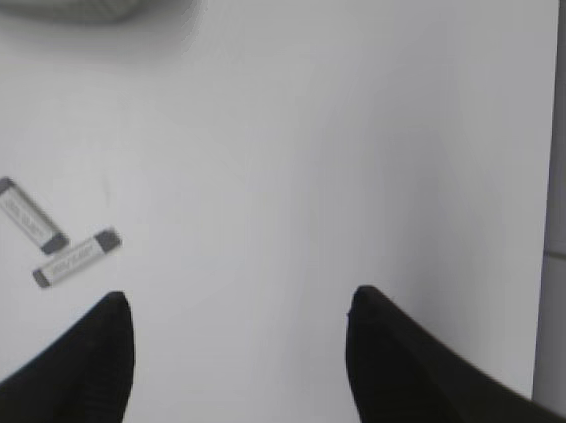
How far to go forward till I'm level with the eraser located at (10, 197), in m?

0.219 meters

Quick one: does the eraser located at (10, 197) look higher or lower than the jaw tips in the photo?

higher

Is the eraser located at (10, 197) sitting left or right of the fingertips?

left

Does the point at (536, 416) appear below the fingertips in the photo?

yes

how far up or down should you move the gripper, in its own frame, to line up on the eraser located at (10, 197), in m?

0.052 meters down

